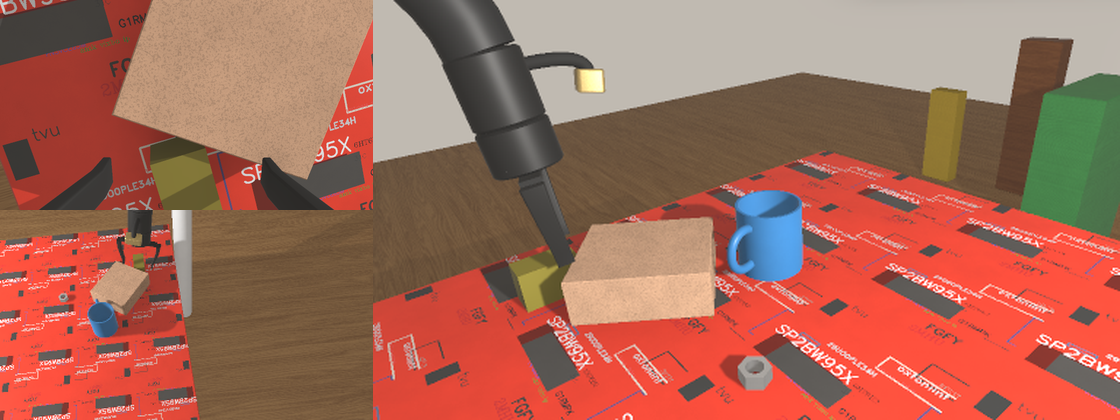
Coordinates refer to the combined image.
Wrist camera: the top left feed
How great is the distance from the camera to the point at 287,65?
164mm

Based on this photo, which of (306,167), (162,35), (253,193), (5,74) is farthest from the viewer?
(253,193)

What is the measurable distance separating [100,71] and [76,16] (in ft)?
0.134

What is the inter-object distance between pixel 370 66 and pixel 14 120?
0.275m

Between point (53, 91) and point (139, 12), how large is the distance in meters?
0.083

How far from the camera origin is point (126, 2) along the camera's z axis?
0.198 metres

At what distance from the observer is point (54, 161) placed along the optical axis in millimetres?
206

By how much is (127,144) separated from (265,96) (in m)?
0.108

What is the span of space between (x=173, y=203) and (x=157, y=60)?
0.087 meters

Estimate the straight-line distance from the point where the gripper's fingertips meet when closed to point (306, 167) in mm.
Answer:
74

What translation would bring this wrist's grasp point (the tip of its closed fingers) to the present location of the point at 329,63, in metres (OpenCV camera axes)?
(0.085, -0.064, 0.000)

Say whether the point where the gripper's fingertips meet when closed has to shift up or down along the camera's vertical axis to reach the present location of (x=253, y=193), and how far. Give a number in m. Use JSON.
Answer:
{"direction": "down", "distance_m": 0.033}

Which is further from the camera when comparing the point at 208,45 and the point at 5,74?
the point at 5,74

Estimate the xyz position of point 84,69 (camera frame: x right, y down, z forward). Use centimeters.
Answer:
(-7.3, -2.6, 20.0)

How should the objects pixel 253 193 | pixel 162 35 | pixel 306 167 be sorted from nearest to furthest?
pixel 162 35 < pixel 306 167 < pixel 253 193

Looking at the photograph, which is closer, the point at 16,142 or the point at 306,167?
the point at 306,167

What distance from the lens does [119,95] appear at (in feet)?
0.506

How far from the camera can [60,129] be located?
8.01 inches

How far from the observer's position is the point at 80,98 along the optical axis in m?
0.202

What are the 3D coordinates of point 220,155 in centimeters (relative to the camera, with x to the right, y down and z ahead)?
(2.7, 4.0, 22.1)

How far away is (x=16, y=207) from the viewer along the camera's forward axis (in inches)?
44.03

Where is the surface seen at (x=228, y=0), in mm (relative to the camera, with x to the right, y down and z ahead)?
(23, -57, 155)

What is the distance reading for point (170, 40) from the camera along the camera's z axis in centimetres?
15.4

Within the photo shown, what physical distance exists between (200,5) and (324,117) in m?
0.100

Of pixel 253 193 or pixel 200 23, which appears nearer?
pixel 200 23

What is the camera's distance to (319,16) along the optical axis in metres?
0.162

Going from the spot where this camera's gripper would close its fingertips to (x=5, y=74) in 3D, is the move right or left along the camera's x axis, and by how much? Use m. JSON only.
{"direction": "left", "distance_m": 0.126}
